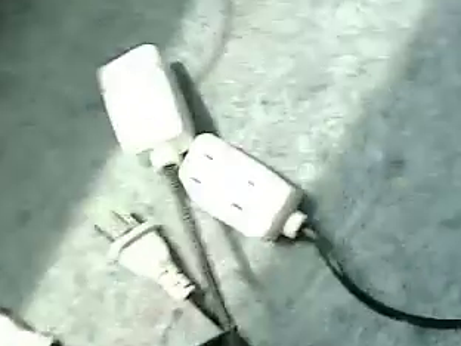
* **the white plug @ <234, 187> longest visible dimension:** 5.7 cm
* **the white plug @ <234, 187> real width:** 3.1 cm
